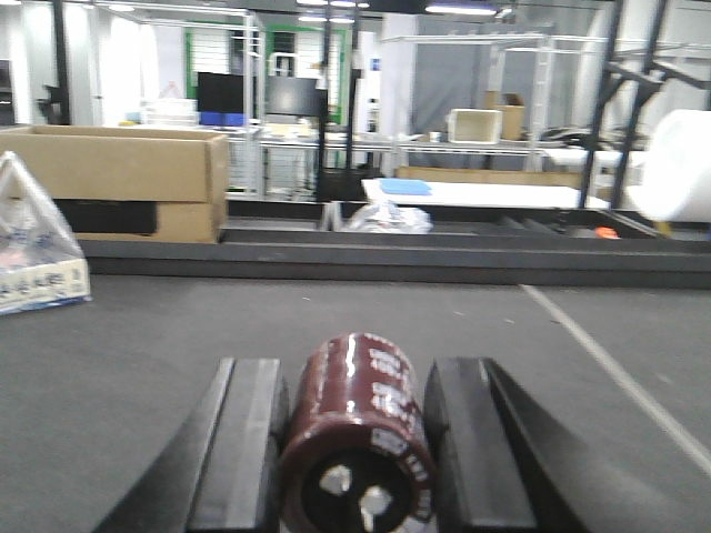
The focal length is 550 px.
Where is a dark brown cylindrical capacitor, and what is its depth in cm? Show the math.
Location: (356, 433)
Endpoints: (287, 433), (423, 433)
Size in the image = 423 - 287 = 136 px
Real size ≈ 2.5 cm
Depth = focal length · real size / size in the image = 550 · 2.5 / 136 = 10.1 cm
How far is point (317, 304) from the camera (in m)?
1.023
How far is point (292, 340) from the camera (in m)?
0.885
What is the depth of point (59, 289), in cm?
94.8
